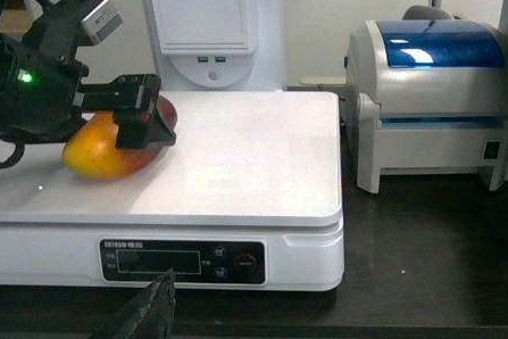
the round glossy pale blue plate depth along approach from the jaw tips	not in the image
